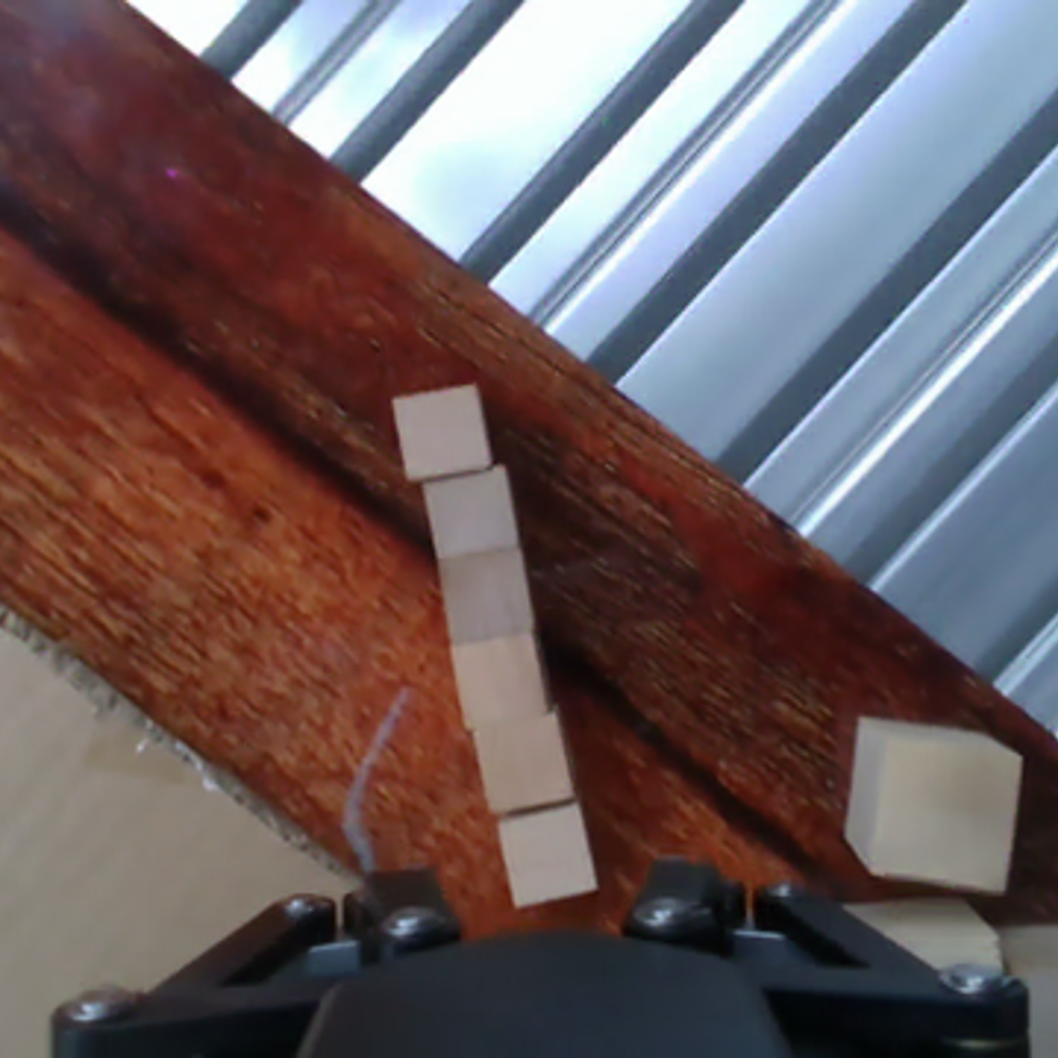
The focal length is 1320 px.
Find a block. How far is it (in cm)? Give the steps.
Position in the image: (938, 777)
Edge pixels: (922, 880), (942, 729)
Size in pixels = √((942 - 922)² + (880 - 729)²) = 152 px
Physical size ≈ 3.3 cm
Distance = focal length · physical size / size in pixels = 1320 · 3.3 / 152 = 28.7 cm
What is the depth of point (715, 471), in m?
0.325
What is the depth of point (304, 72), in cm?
32.5
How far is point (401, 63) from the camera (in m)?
0.325
